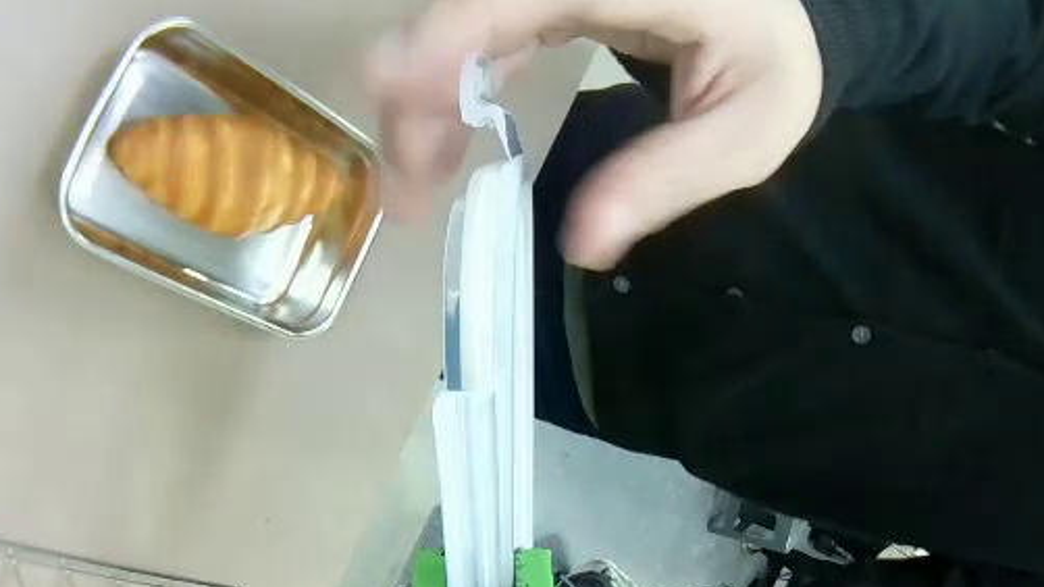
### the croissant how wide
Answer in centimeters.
6.7 cm

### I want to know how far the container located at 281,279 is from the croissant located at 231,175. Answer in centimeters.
9.6 cm

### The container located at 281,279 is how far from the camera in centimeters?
48.2 cm

